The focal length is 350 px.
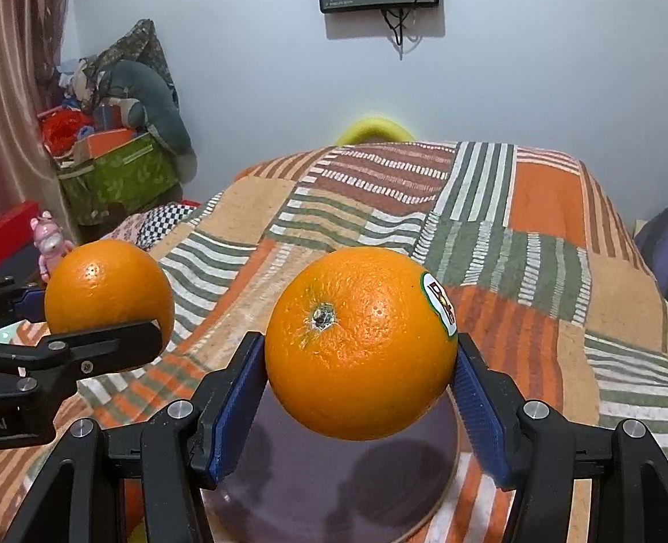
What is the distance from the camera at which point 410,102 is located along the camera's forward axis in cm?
110.4

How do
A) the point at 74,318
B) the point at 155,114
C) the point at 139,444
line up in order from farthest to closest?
the point at 155,114, the point at 74,318, the point at 139,444

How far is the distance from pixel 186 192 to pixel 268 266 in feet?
4.774

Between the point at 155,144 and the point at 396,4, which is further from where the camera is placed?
the point at 155,144

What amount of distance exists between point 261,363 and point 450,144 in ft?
1.847

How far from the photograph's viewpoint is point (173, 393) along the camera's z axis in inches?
11.60

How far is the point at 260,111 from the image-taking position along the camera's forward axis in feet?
4.242

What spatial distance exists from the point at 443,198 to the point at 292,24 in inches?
40.30

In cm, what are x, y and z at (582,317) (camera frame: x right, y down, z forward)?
(26.3, 5.3, 31.0)

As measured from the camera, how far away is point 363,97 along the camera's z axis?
1.144 m

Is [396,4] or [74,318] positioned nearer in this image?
[74,318]

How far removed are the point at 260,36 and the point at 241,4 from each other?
163mm

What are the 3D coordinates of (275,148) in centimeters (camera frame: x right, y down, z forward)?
(-24.4, -49.5, 137.2)

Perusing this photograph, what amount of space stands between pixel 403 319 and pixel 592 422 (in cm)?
23.6

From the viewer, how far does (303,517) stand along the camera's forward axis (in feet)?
0.636

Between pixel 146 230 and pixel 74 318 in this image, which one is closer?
pixel 74 318

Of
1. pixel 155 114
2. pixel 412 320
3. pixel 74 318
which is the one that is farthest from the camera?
pixel 155 114

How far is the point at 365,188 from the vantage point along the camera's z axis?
0.494 meters

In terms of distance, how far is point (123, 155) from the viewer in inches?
48.53

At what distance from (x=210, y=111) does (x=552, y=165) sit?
1.344 m

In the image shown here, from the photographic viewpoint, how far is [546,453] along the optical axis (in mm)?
55

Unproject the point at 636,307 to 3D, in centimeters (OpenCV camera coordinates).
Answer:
(34.9, 4.8, 30.0)

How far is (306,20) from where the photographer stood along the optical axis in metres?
1.026
